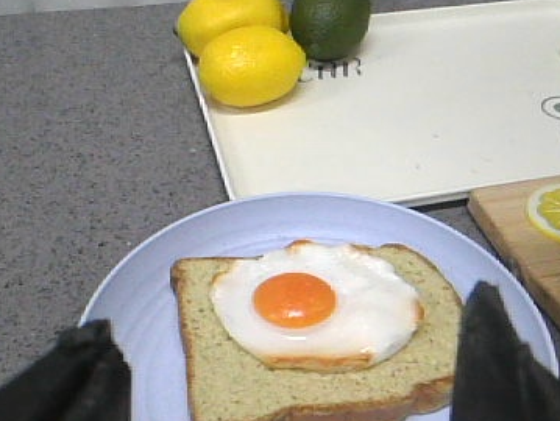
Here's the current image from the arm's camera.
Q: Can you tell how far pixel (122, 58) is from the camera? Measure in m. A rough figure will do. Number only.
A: 0.65
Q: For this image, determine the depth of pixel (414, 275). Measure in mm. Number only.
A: 402
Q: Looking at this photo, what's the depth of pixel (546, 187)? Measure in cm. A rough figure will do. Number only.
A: 47
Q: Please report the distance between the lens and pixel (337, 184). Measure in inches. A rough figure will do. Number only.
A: 20
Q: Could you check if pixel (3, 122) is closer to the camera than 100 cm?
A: Yes
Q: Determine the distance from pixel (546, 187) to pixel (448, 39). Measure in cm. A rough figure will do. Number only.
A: 25
